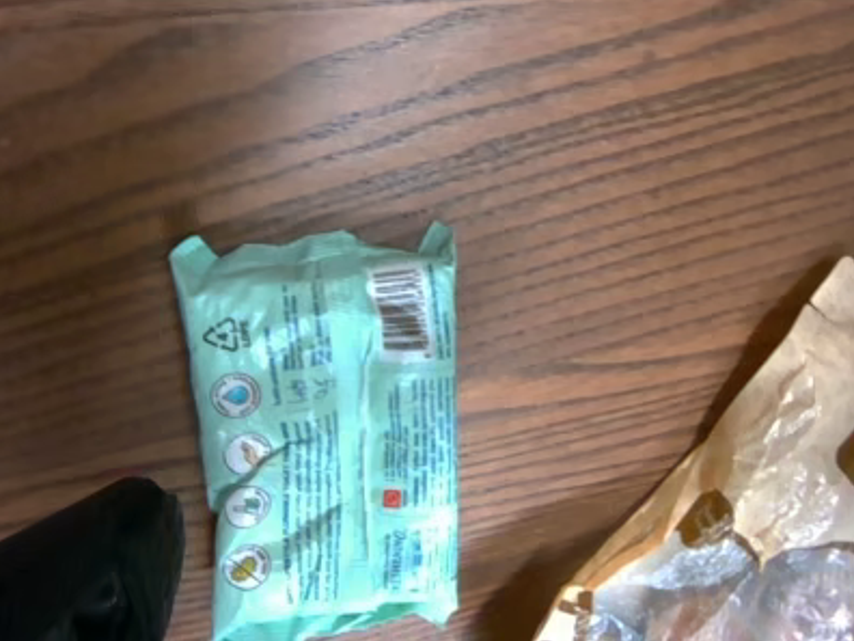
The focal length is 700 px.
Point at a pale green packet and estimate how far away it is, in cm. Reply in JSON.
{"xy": [320, 320], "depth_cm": 19.4}
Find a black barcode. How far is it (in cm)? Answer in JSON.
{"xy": [397, 281], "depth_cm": 20.2}
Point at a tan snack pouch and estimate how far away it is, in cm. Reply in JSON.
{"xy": [837, 428], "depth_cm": 25.6}
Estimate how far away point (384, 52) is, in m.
0.205
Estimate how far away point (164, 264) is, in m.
0.200
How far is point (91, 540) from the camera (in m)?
0.077
